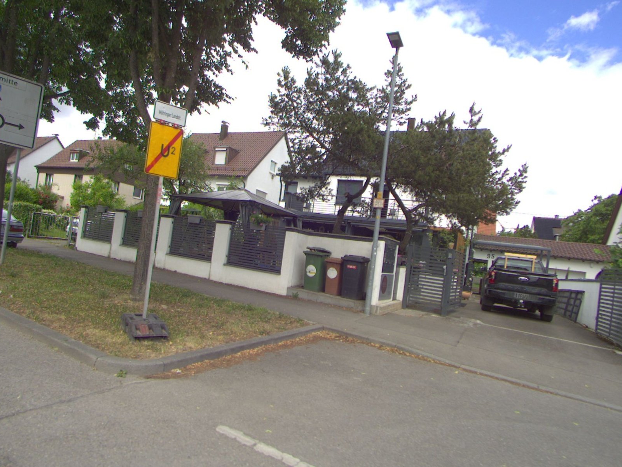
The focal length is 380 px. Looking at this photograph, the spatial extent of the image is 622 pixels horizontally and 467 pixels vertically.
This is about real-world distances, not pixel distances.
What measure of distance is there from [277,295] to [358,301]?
7.11 feet

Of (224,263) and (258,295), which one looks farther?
(224,263)

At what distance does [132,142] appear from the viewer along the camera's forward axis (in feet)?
40.9

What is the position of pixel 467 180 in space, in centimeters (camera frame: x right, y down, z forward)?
(339, -110, 859)

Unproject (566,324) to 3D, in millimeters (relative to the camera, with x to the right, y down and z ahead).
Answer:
(7518, 2606, 11690)

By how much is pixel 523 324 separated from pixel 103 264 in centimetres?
1242

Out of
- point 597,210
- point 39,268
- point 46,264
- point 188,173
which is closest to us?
point 39,268

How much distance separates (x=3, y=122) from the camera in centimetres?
994

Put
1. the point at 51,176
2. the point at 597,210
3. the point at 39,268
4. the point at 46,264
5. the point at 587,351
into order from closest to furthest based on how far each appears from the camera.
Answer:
the point at 587,351 → the point at 39,268 → the point at 46,264 → the point at 597,210 → the point at 51,176

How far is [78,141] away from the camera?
45596 mm

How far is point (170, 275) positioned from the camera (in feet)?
36.8

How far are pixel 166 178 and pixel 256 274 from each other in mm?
6054

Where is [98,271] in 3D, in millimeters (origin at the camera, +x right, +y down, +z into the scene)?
(-5578, 957, 9766)

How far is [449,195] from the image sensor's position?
35.8 feet

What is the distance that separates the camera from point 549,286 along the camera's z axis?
1107cm

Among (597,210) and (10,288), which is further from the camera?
(597,210)

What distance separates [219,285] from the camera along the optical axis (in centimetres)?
1053

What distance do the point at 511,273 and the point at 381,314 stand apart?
4.92 m

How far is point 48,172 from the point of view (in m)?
41.1

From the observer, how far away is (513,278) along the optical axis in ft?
37.3

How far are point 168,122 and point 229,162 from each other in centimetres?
2817

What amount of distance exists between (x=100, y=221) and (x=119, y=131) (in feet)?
12.8

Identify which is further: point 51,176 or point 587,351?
point 51,176
